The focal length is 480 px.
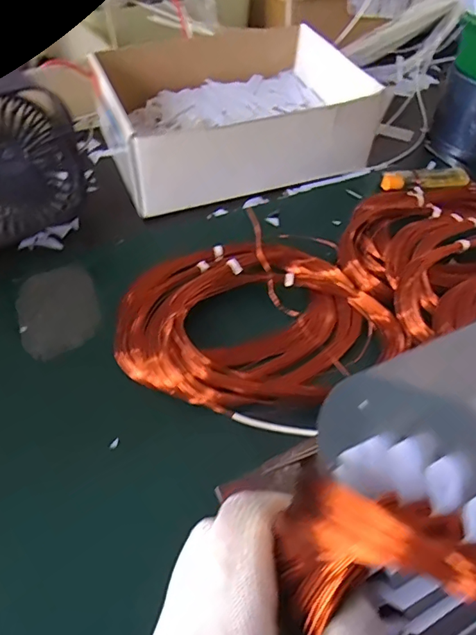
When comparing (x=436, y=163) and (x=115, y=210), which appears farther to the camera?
(x=436, y=163)

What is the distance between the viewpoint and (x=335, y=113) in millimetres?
428

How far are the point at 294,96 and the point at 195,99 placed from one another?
0.108 m

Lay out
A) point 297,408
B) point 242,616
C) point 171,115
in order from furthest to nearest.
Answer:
point 171,115
point 297,408
point 242,616

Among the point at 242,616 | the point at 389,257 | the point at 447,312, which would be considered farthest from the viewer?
the point at 389,257

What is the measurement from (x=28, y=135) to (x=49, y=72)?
150 mm

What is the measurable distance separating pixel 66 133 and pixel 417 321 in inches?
12.46

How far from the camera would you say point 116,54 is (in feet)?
1.584

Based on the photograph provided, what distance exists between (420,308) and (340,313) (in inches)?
2.31

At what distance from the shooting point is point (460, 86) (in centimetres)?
48.0

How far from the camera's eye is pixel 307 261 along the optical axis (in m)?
0.383

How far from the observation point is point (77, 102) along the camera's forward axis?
1.736 ft

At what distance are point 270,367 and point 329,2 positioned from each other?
55.1 cm

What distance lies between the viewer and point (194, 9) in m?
0.590

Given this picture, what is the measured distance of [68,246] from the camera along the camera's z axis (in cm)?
41.7

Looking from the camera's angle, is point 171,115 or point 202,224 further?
point 171,115

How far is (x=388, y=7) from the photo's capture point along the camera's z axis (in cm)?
66.1

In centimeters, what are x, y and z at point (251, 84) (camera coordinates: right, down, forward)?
(1.5, -25.9, 54.0)

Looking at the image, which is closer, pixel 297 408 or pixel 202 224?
pixel 297 408

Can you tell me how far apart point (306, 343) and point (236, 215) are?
159 mm

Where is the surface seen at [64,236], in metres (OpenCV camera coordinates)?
(-0.153, -0.072, 0.427)

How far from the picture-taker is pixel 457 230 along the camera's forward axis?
40.5 cm

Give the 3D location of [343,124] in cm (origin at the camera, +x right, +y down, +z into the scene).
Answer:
(9.7, -17.7, 44.3)
